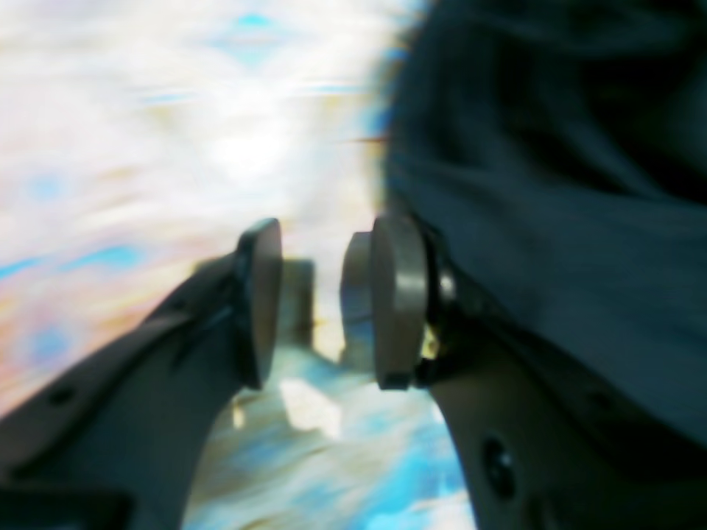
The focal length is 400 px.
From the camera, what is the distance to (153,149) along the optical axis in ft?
0.40

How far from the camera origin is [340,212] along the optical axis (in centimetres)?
12.9

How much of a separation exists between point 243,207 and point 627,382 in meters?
0.15

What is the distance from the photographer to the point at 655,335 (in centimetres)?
14.5

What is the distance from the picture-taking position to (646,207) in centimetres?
14.7

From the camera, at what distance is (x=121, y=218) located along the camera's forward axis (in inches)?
4.68

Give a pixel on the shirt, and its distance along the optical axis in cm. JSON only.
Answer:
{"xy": [597, 221], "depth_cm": 14.5}

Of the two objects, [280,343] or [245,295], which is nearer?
[245,295]

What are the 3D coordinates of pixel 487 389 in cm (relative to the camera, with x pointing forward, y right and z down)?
(7.7, 2.5, 2.4)

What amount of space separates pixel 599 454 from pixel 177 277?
0.369 ft

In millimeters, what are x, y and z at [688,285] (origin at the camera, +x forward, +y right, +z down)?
(147, 121, 8)

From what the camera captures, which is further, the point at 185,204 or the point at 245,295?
the point at 185,204

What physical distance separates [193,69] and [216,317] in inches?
3.35

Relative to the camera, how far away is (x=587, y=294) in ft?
0.47

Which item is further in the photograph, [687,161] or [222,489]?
[687,161]

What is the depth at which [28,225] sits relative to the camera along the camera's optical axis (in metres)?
0.12

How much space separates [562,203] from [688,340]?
0.223 feet

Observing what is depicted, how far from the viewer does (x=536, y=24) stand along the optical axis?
13.9 centimetres
